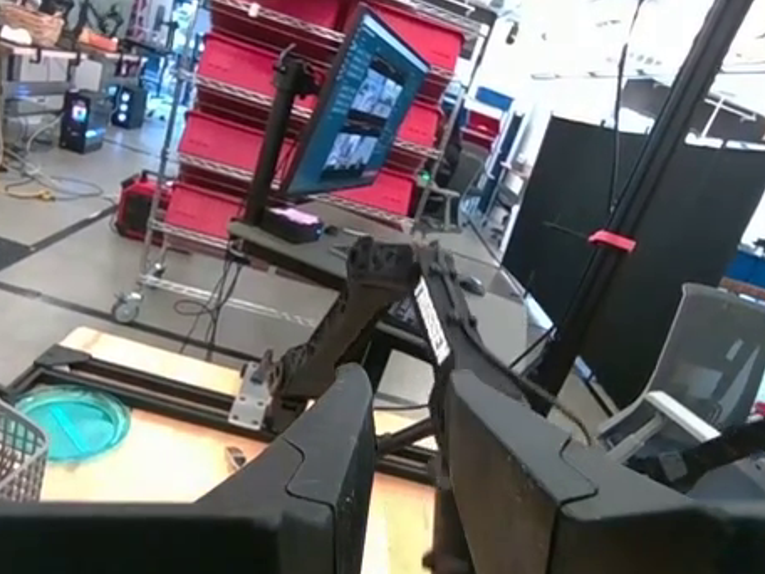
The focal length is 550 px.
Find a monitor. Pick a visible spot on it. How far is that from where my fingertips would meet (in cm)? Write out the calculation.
Where the fingertips would meet: at (415, 396), depth ~ 11.0 cm
Monitor: at (373, 79), depth ~ 128.6 cm
Ahead = object depth - fingertip depth = 128.6 - 11.0 = 117.6 cm
Right of the fingertips ~ 0.9 cm
Down from the fingertips ~ -54.3 cm
Straight-line distance = sqrt(ahead**2 + right**2 + down**2) = sqrt(117.6**2 + 0.9**2 + (-54.3)**2) = 129.5 cm
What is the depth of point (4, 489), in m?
0.47
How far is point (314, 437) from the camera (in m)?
0.07
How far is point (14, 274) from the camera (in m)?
2.54
